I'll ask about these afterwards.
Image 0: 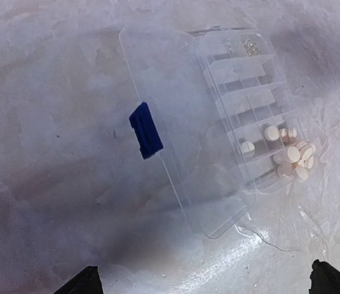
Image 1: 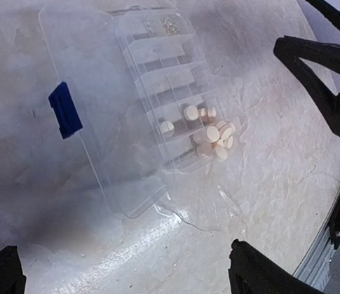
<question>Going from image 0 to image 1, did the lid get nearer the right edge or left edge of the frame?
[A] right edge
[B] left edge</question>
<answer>[B] left edge</answer>
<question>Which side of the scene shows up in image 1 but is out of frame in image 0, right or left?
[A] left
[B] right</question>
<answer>[B] right</answer>
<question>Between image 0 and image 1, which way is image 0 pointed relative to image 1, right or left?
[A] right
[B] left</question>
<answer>[B] left</answer>
